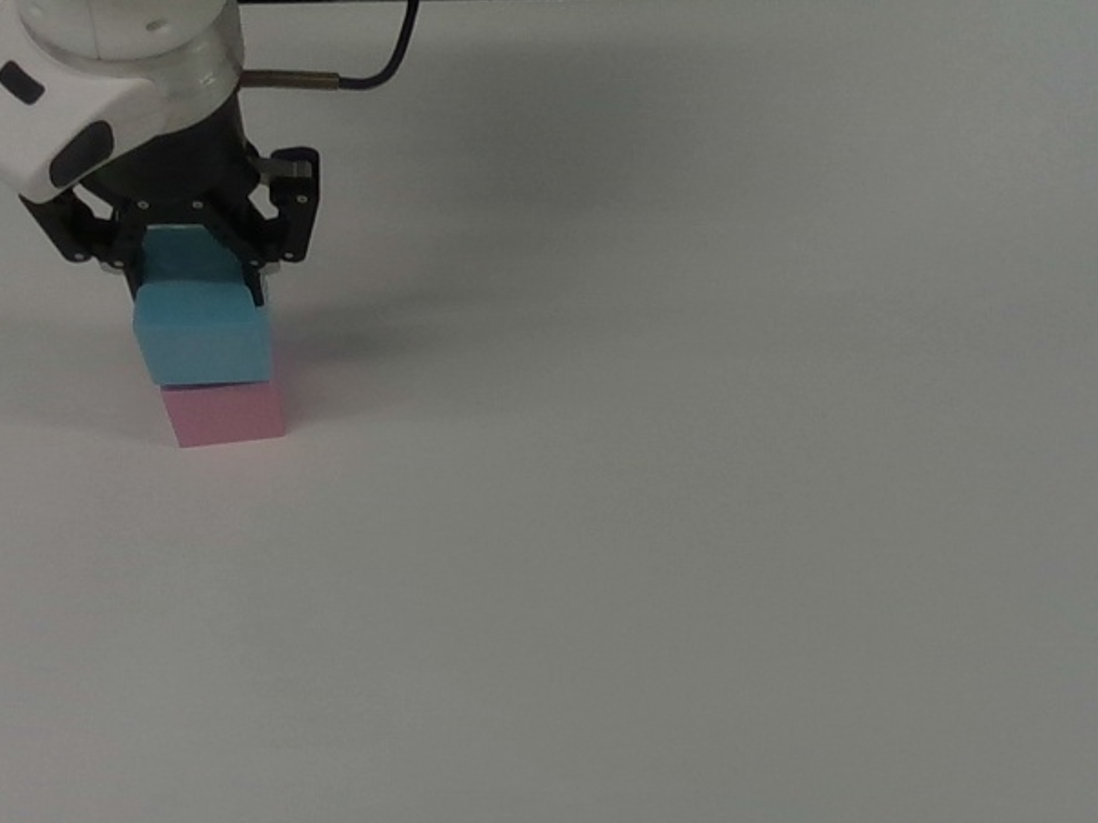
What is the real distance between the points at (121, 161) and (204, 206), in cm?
6.4
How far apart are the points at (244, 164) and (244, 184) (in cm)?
1.3
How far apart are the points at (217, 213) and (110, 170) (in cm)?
6.6
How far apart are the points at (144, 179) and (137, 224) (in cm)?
6.5
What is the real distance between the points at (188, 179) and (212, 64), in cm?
7.0
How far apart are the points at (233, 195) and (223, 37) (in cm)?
12.0
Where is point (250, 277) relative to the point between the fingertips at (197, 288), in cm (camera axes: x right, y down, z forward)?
3.3, -0.1, -2.4
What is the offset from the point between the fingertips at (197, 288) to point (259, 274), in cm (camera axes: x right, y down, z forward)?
3.7, -0.4, -2.1
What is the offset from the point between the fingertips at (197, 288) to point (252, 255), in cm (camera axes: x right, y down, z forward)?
3.7, -0.8, -4.4
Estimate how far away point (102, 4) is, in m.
0.62
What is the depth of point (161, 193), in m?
0.73
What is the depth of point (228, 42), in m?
0.67
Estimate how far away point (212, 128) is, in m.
0.71
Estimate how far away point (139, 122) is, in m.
0.67
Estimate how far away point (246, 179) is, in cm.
76.5
